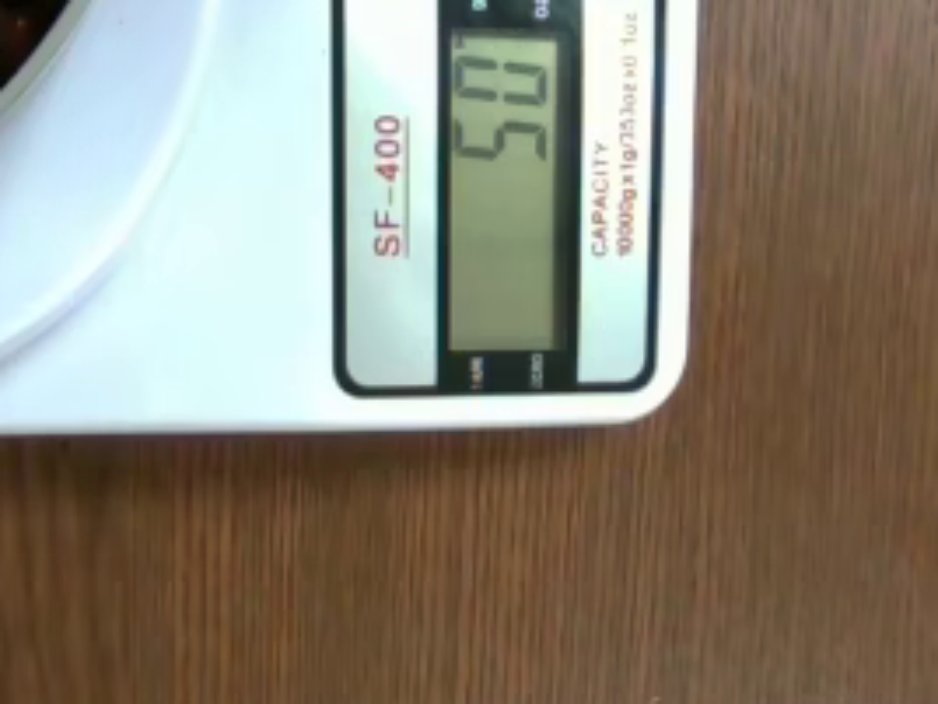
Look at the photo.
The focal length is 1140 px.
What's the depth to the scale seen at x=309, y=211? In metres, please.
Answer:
Its depth is about 0.184 metres.
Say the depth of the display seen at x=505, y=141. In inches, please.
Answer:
The display seen at x=505, y=141 sits about 7.4 inches away.
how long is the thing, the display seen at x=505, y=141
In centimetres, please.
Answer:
About 5.2 centimetres, I think.
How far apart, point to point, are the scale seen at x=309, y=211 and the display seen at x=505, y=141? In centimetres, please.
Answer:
Straight line: 3.5 centimetres.
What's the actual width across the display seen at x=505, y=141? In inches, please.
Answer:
I'd say 0.7 inches.
